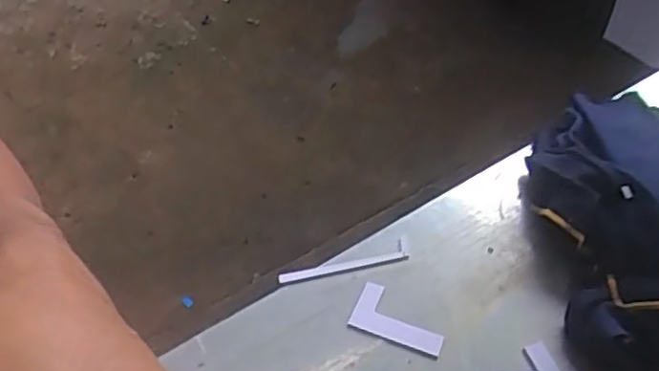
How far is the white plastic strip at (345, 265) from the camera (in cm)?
64.5
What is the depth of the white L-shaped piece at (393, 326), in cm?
60.2
